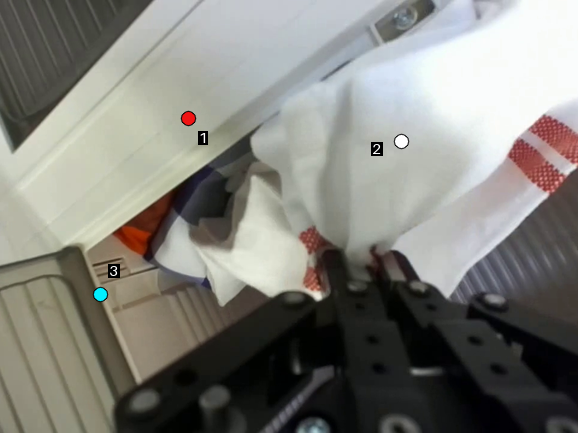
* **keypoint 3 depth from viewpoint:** 22.3 cm
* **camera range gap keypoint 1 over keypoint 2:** 4.2 cm
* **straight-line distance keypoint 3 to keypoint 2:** 16.8 cm
